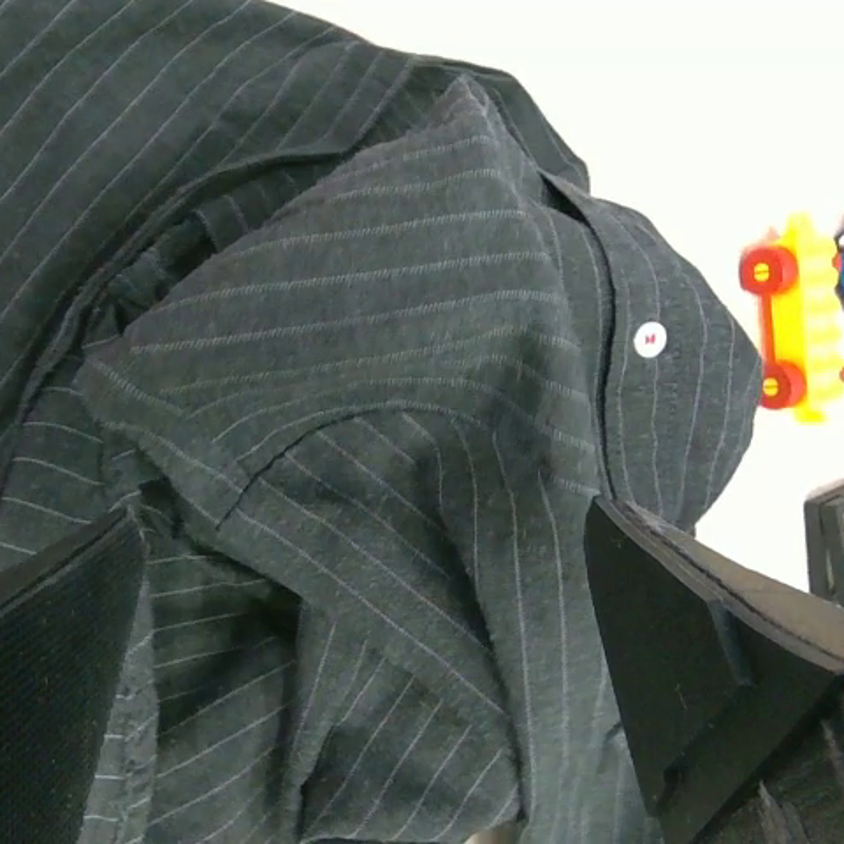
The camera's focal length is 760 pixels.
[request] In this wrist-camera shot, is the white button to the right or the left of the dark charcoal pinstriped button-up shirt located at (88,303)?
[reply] right
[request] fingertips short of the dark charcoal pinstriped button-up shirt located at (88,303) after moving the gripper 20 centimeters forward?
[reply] No
